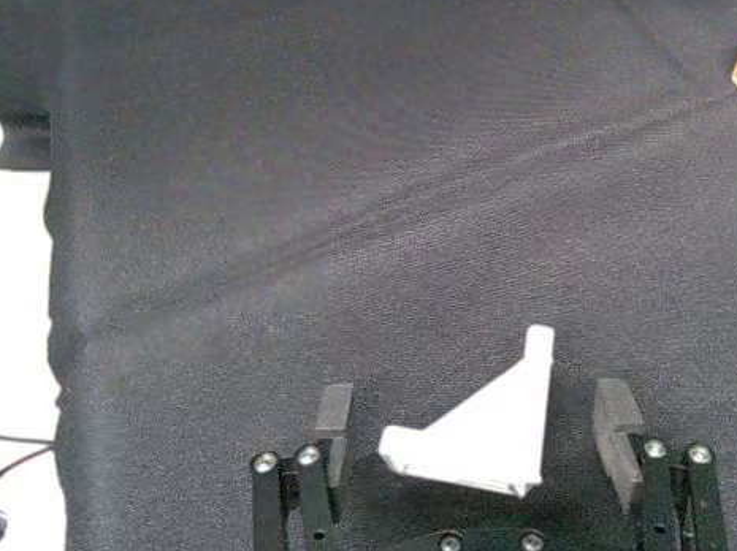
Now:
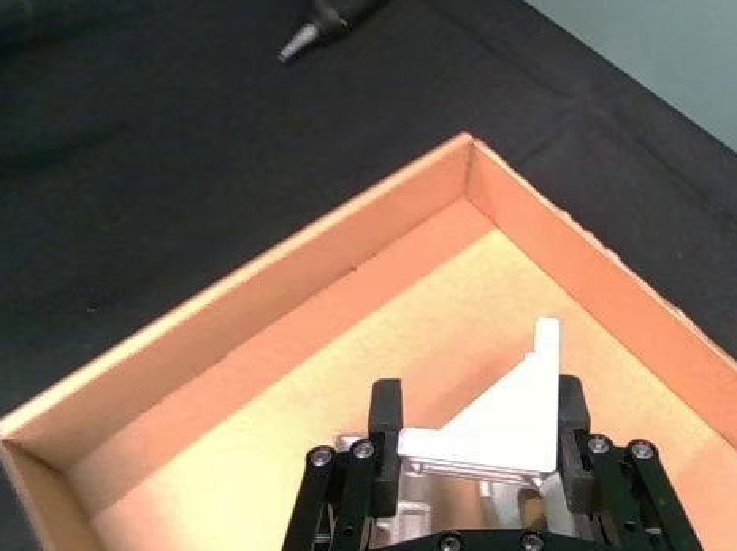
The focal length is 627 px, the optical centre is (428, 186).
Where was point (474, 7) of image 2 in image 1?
out of view
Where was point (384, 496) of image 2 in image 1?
on the gripper
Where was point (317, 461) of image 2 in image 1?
on the gripper
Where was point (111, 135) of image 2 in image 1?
out of view
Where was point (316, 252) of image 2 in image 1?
out of view
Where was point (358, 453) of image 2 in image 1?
on the gripper
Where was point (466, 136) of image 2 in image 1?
out of view
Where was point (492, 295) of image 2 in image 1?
out of view
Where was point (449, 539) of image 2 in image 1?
on the gripper
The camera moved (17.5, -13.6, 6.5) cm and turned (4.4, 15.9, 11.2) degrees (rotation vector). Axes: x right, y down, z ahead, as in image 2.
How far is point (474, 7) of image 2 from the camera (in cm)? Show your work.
Same point in image 1: out of view, so can't triangulate
Depth by eye: about 38.9 cm
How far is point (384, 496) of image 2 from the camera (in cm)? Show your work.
Same point in image 1: it moves with the camera, so can't triangulate
Depth by eye: about 13.5 cm
